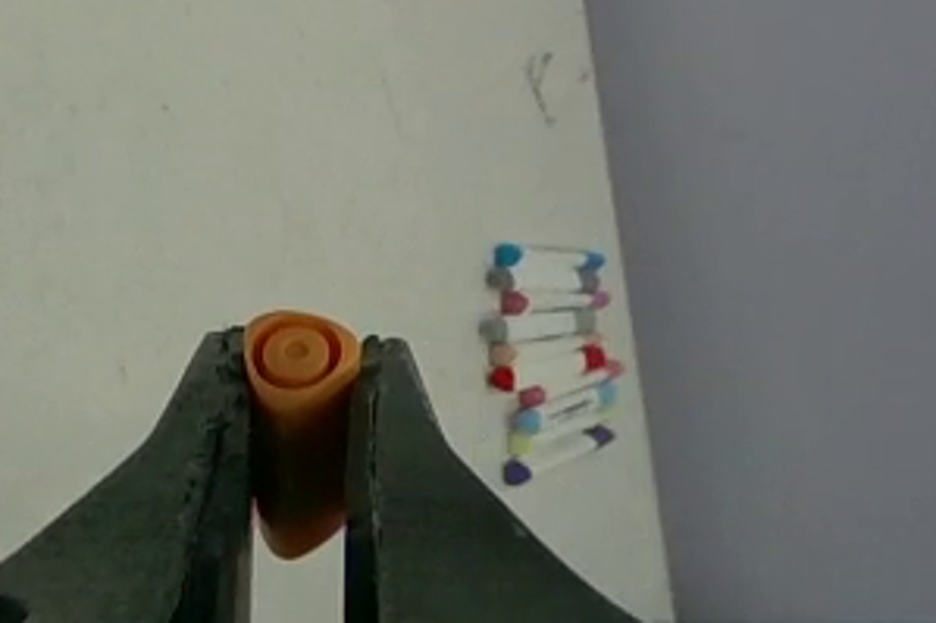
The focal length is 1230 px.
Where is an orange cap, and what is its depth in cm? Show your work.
Pixel: (302, 361)
Opposite edges: (302, 314), (302, 555)
Span in the image = 555 - 314 = 241 px
Physical span ≈ 2.6 cm
Distance from the camera = focal length * physical span / span in the image = 1230 * 2.6 / 241 = 13.3 cm
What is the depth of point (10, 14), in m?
0.372
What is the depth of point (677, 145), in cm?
81.6
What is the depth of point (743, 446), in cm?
79.3
